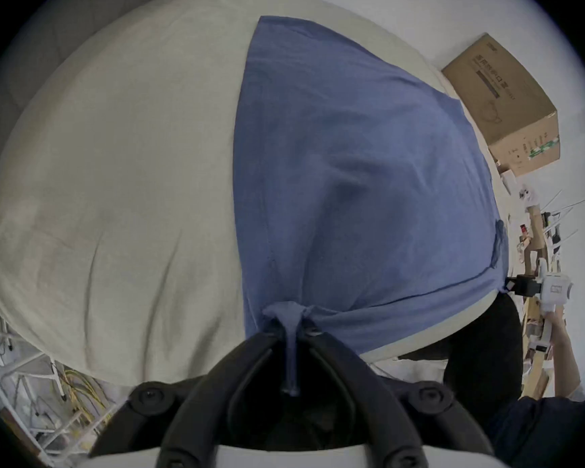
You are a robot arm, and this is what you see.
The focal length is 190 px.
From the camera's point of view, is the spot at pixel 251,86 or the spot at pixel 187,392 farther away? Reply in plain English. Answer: The spot at pixel 251,86 is further.
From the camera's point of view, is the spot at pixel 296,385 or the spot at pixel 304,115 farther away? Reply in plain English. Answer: The spot at pixel 304,115 is further.
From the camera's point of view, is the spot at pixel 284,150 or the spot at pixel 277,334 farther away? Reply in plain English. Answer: The spot at pixel 284,150 is further.
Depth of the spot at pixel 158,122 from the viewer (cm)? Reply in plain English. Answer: 12.2 centimeters, roughly.
